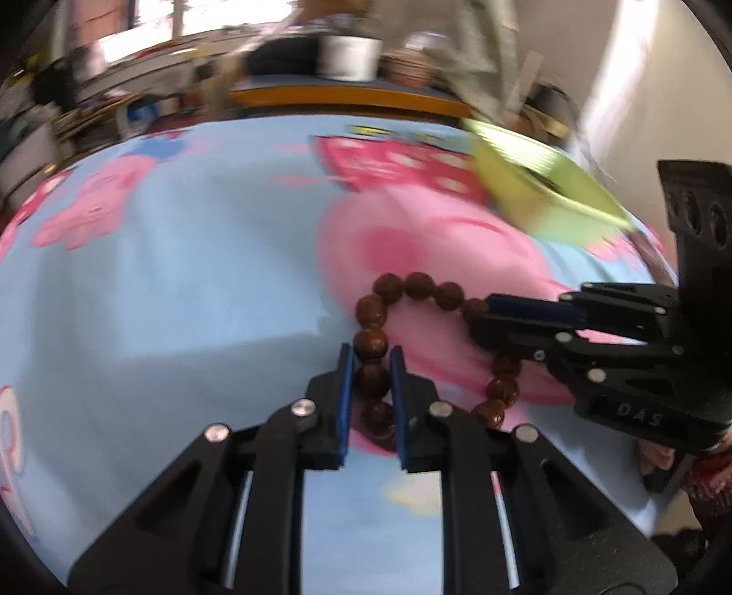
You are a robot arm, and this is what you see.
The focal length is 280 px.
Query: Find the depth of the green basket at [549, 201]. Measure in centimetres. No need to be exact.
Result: 17 cm.
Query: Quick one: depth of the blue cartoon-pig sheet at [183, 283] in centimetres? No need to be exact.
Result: 13 cm.
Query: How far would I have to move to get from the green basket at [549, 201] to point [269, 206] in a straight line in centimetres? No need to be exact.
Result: 21 cm.
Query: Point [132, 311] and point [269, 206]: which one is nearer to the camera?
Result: Point [132, 311].
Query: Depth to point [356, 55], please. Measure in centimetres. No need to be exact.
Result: 33 cm.
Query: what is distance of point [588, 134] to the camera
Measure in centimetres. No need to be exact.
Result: 43 cm.
